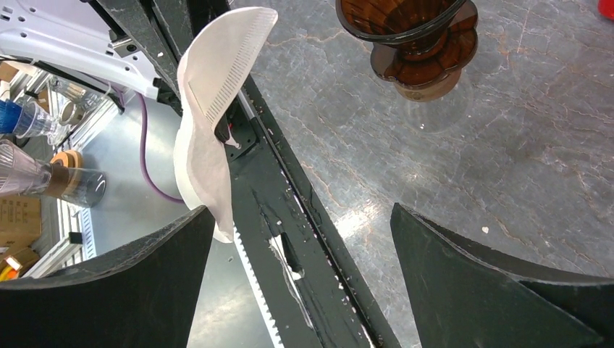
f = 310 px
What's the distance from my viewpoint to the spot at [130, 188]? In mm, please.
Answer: 664 millimeters.
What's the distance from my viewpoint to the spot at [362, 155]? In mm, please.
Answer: 432 millimeters.
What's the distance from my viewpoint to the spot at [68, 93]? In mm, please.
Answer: 782 millimeters.
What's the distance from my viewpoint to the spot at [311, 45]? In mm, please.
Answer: 524 millimeters.
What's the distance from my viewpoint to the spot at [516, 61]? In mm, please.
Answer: 367 millimeters.
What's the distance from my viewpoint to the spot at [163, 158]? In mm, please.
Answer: 633 millimeters.
